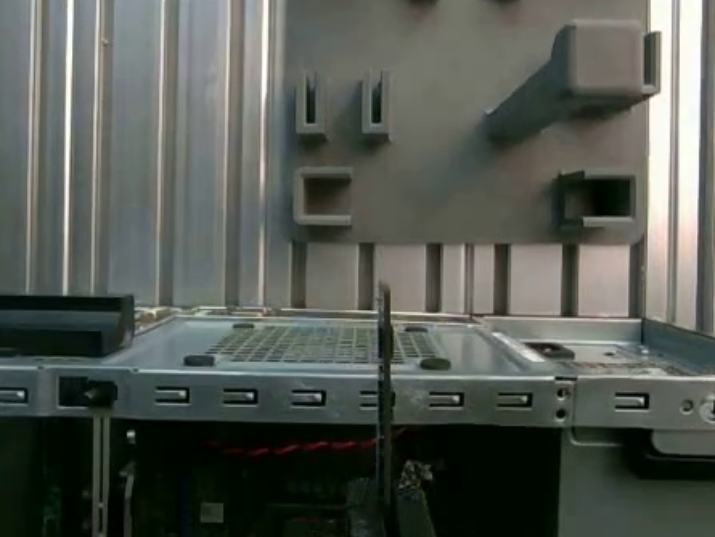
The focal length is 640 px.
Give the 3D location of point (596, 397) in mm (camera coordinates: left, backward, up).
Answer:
(-77, -207, -41)

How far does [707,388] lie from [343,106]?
237 mm

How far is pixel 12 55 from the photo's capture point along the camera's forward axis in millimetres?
369

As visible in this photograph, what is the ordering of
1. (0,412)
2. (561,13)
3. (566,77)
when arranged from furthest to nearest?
1. (561,13)
2. (566,77)
3. (0,412)

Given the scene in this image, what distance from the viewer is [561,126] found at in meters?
0.36

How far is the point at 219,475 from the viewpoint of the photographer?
1.200 ft

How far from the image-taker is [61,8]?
36.7 cm

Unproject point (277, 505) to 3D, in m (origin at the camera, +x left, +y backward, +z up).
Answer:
(0.045, -0.363, -0.133)

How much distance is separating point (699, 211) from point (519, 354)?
0.20m

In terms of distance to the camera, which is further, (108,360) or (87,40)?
(87,40)

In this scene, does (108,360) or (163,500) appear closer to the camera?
(108,360)

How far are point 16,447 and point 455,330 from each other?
0.24 meters

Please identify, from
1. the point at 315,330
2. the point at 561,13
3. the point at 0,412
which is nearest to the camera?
the point at 0,412

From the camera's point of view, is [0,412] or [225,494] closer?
[0,412]

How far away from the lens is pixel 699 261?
373mm

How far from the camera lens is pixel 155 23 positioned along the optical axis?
1.207ft

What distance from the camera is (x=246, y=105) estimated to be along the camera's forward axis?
1.213 feet

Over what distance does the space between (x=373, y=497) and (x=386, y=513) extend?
0.43 inches

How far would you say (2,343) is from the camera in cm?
22.6

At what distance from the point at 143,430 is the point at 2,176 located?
0.613 feet

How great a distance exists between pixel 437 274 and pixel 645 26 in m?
0.18

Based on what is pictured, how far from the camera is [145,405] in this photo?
206mm

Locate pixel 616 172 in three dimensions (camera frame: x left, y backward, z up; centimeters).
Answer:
(-13.3, -32.9, 4.9)
